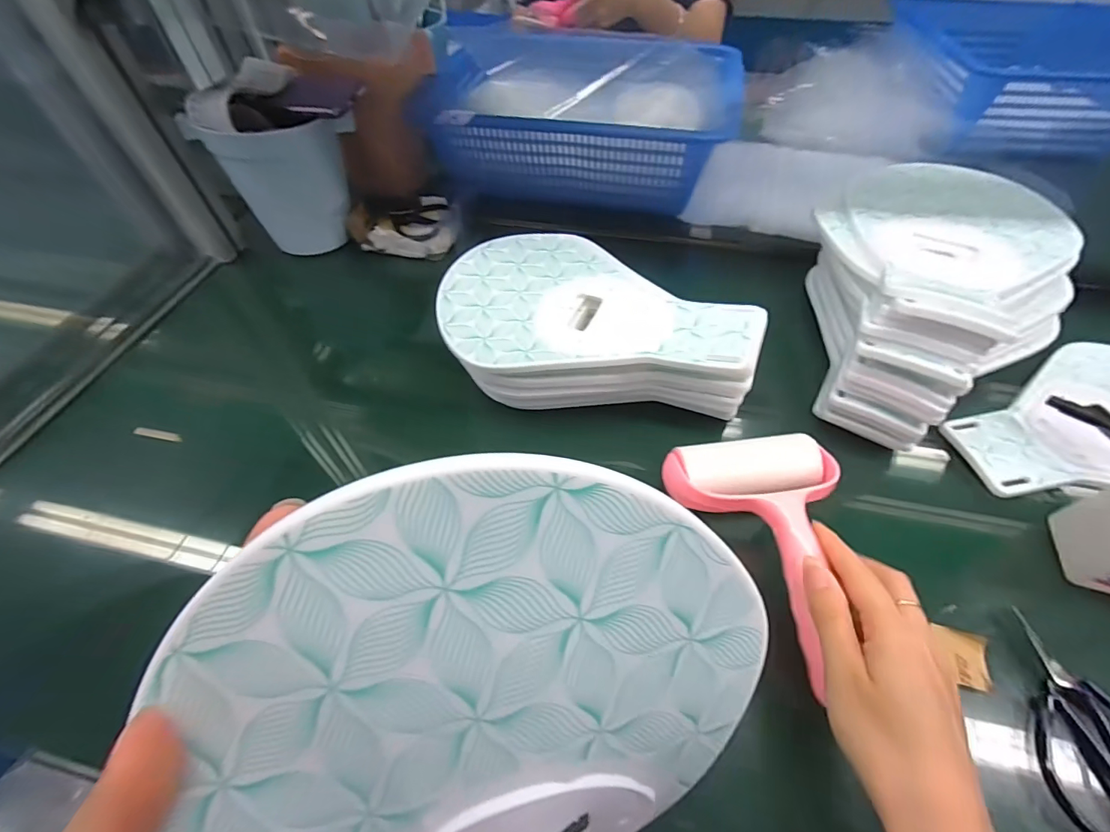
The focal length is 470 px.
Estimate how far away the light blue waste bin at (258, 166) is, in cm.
52.3
